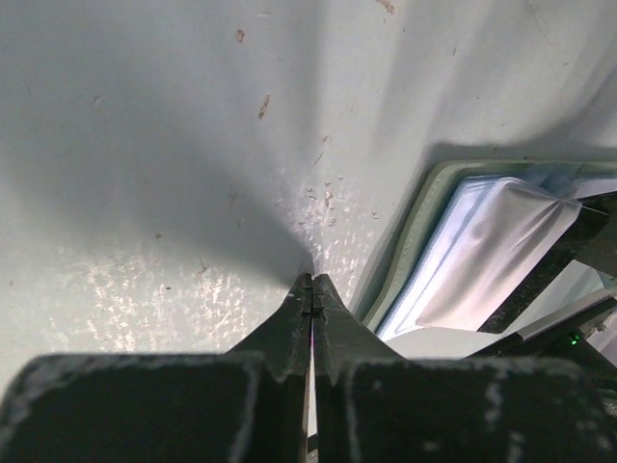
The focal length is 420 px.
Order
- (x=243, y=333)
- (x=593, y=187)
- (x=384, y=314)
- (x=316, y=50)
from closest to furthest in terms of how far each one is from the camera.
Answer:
1. (x=316, y=50)
2. (x=243, y=333)
3. (x=384, y=314)
4. (x=593, y=187)

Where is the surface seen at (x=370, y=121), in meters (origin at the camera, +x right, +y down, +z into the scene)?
(0.018, -0.031, 0.118)

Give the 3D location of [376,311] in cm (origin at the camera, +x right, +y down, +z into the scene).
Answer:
(3.1, 3.6, 18.6)

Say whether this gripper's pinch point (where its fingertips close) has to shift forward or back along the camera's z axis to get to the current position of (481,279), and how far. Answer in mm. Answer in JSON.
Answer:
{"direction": "forward", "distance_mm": 37}

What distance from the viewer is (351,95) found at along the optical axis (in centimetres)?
10.9

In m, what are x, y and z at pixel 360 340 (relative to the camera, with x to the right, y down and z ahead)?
(0.011, 0.023, 0.087)

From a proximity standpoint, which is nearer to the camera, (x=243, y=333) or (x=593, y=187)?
(x=243, y=333)

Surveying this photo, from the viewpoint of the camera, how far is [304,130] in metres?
0.109

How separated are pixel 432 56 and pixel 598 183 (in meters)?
0.165

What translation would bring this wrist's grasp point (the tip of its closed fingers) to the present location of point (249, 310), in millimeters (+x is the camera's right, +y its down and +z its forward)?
(-22, 8, -3)

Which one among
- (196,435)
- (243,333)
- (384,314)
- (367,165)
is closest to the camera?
(196,435)

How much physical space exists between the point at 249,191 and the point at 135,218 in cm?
2.9

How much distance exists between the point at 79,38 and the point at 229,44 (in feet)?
0.091

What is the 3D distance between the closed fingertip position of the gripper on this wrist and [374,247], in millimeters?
29

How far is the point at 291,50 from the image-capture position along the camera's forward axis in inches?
3.68

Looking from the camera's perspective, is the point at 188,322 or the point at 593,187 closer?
the point at 188,322

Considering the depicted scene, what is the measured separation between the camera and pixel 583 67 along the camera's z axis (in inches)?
5.98

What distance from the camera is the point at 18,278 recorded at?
96 millimetres

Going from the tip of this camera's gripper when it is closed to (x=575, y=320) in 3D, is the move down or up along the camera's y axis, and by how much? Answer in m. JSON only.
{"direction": "down", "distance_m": 0.069}

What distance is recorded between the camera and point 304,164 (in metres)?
0.116

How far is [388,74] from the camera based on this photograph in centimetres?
11.1

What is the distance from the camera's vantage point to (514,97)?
0.143 m

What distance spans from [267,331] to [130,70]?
0.199ft

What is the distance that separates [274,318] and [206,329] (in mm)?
49

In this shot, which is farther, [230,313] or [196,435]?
[230,313]

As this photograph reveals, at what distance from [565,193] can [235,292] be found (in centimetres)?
17.1

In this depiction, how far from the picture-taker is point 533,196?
0.539 feet
